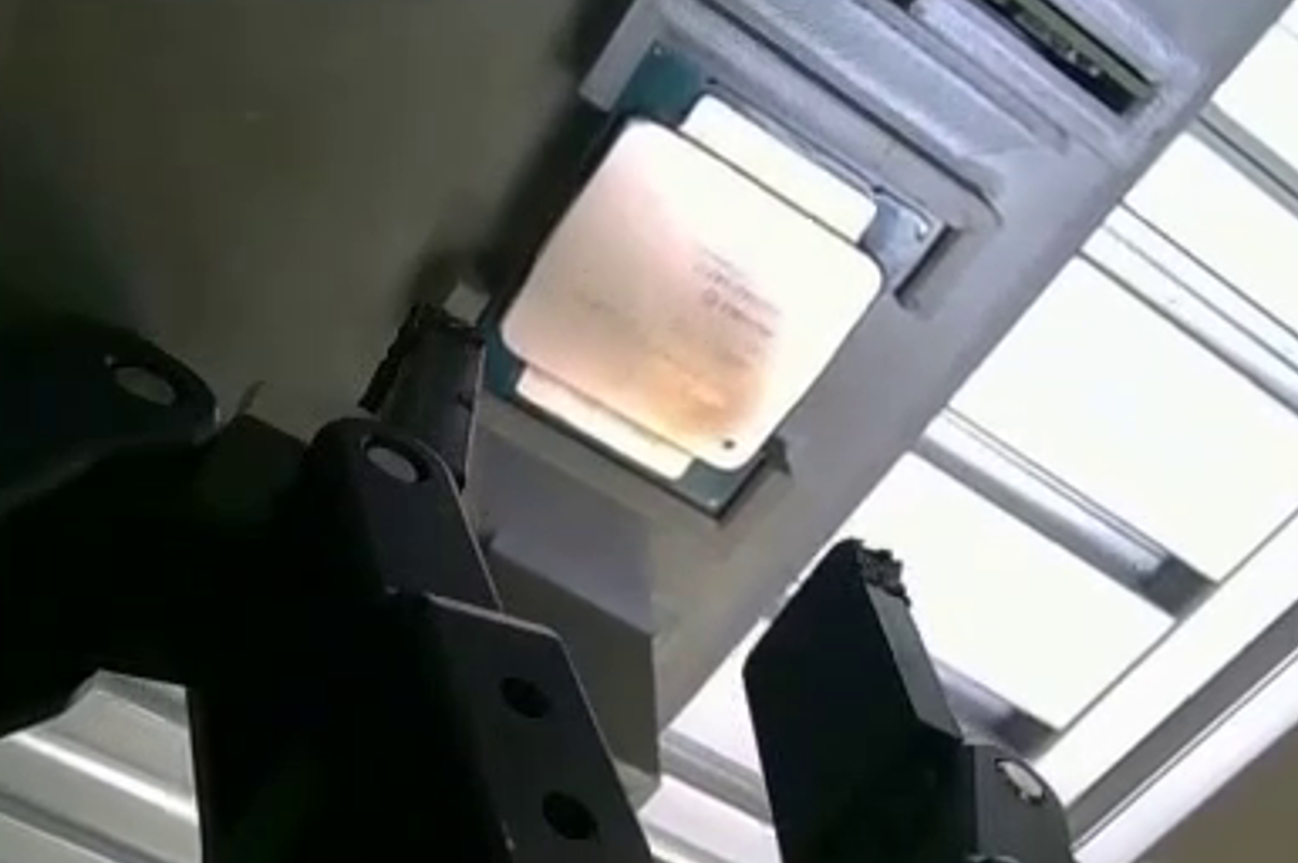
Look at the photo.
**Please work out how wide the cpu at (696, 288) is. Use m. A rough figure will do. Number only.**
0.04

